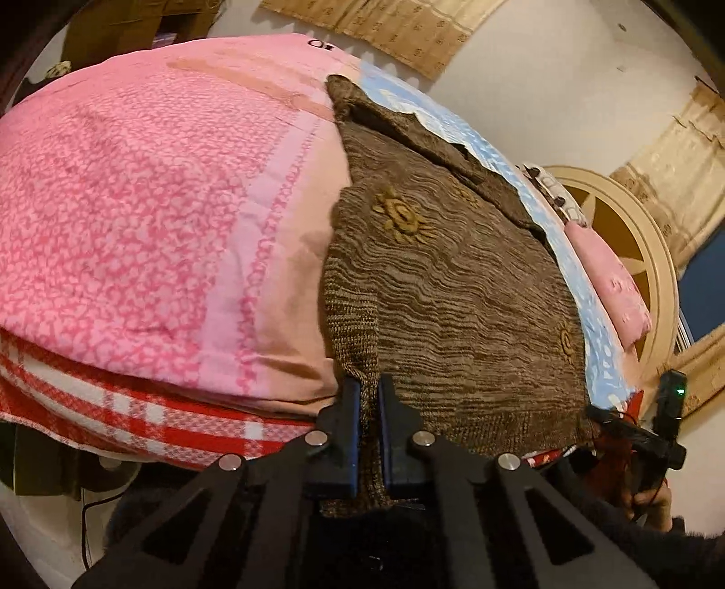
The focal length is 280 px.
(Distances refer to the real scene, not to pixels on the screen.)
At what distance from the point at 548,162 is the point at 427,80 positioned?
1168 mm

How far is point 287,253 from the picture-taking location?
0.129 m

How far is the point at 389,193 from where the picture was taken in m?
0.197

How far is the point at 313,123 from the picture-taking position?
19.5 cm

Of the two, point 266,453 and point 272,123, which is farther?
point 272,123

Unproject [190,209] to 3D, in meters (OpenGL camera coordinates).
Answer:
(-0.078, 0.046, -0.101)

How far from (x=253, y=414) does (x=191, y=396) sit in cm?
2.5

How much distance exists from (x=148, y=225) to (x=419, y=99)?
996 mm

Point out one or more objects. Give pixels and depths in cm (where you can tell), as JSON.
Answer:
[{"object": "pink pillow", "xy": [607, 290]}, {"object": "round headboard", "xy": [643, 253]}, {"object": "pink blanket", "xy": [135, 217], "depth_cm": 8.1}, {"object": "small brown knitted sweater", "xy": [453, 290], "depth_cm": 18.7}]

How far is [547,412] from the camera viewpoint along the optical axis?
207mm

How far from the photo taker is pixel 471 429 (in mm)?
150

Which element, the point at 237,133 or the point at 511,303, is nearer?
the point at 237,133

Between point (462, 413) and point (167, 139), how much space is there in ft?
0.743

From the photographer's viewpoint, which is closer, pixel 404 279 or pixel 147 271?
pixel 147 271

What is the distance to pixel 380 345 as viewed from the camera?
0.134 meters

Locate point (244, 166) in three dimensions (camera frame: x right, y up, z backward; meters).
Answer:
(-0.067, 0.081, -0.130)

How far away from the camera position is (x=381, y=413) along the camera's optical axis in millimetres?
93

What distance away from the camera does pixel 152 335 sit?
0.262ft
